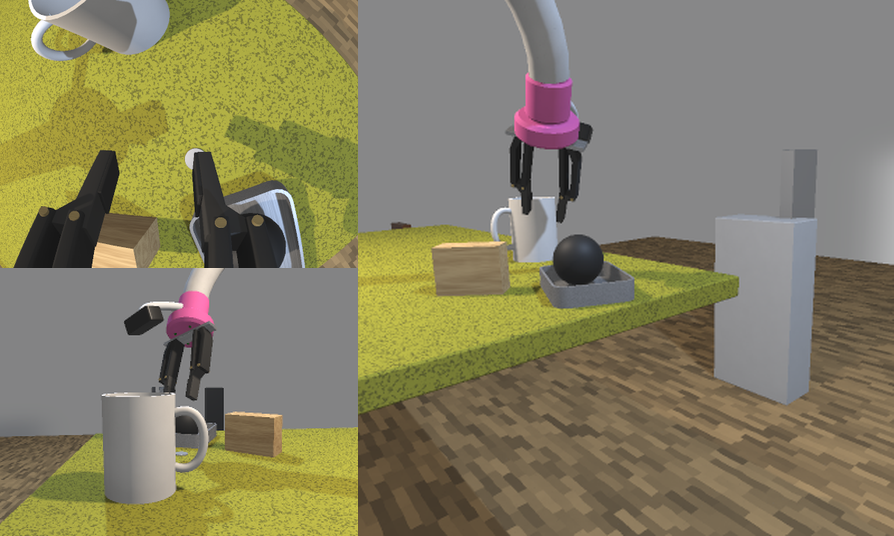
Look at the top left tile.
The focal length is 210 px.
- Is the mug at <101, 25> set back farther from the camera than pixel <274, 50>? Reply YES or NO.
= NO
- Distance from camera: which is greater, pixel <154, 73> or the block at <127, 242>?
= pixel <154, 73>
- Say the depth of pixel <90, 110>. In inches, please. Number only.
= 8.8
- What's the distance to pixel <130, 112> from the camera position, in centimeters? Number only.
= 21.3
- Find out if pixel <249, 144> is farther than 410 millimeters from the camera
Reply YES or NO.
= NO
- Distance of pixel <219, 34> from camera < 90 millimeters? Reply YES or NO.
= NO
